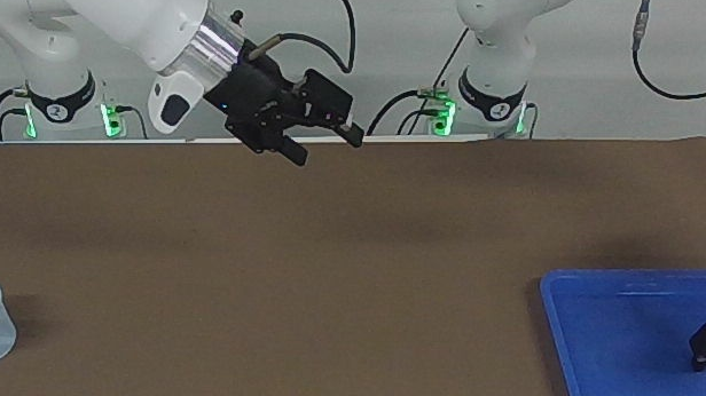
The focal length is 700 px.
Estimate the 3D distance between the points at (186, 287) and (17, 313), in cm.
24.7
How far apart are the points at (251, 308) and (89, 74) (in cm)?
59.0
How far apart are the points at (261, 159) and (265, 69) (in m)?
0.52
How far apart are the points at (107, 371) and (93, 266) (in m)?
0.19
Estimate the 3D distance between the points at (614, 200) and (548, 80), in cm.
90.9
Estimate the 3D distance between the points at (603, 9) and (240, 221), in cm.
123.4
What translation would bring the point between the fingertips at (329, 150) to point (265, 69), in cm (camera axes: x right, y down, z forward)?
-7.0, -6.2, -10.6
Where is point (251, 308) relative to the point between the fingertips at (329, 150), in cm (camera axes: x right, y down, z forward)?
-10.0, 19.1, 24.0
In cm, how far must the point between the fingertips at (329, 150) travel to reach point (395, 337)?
33.5
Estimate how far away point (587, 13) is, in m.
1.79
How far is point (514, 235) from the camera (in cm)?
112.9
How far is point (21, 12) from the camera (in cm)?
111.8
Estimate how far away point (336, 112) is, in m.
0.71
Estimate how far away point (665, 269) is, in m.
1.08
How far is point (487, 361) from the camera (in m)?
1.00
